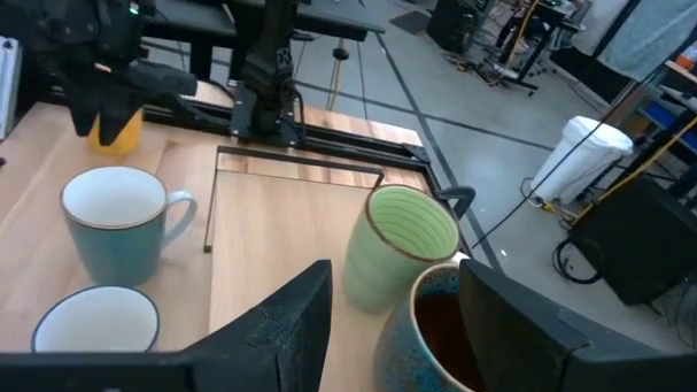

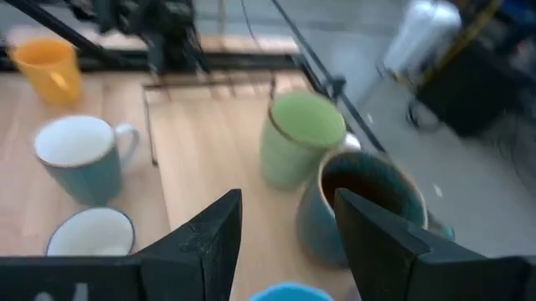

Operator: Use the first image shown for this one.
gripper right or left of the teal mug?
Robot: right
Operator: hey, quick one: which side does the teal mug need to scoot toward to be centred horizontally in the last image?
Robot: right
